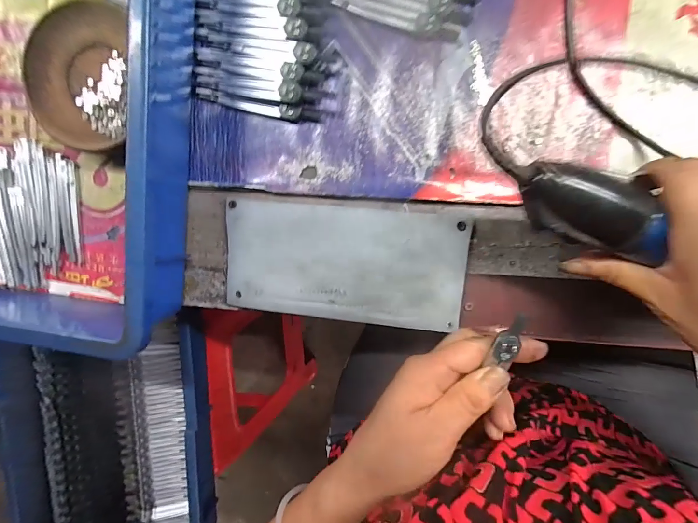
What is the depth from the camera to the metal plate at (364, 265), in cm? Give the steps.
Edge pixels: (227, 247), (466, 275)
Actual size across the view ≈ 20.1 cm
Size in the image = √((466 − 227)² + (275 − 247)²) = 241 px
Focal length ≈ 350 px
Distance from the camera = focal length × actual size ÷ size in the image = 350 × 20.1 ÷ 241 = 29.2 cm
